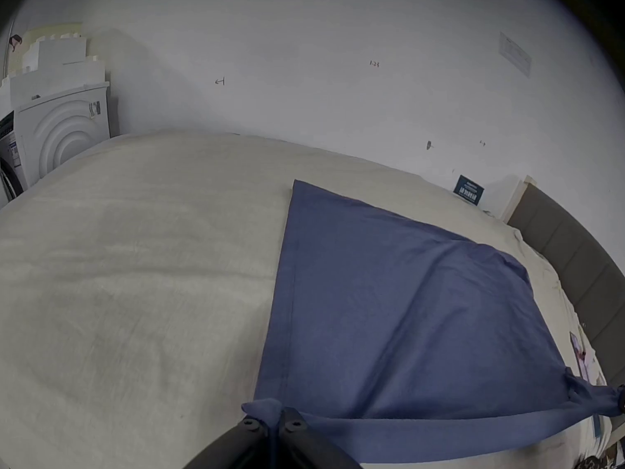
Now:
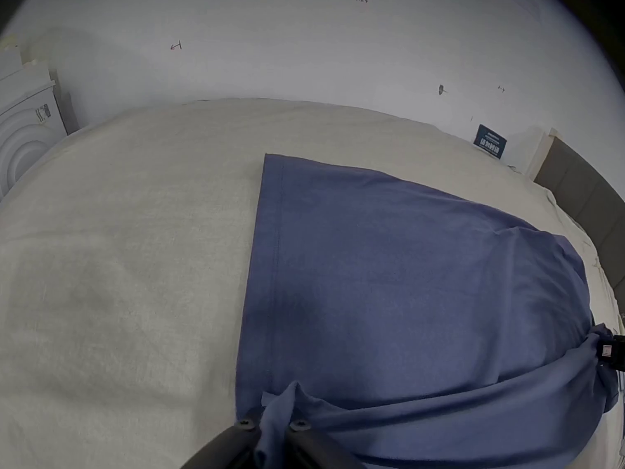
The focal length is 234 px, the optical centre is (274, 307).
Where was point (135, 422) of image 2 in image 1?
[224, 285]
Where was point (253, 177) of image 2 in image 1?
[284, 195]
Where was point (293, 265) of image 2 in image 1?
[308, 235]
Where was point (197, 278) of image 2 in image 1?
[259, 234]
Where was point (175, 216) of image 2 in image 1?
[240, 206]
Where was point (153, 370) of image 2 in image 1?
[236, 265]
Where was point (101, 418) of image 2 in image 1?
[200, 283]
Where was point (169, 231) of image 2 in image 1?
[239, 213]
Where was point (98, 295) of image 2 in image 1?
[195, 233]
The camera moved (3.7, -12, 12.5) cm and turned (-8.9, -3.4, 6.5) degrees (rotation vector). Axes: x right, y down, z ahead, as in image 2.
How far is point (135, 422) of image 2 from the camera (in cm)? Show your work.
In image 1: (224, 285)
Lens distortion: too large to triangulate
Depth ≈ 10.7 cm
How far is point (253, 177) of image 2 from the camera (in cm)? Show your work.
In image 1: (284, 195)
Lens distortion: too large to triangulate
Depth ≈ 22.3 cm
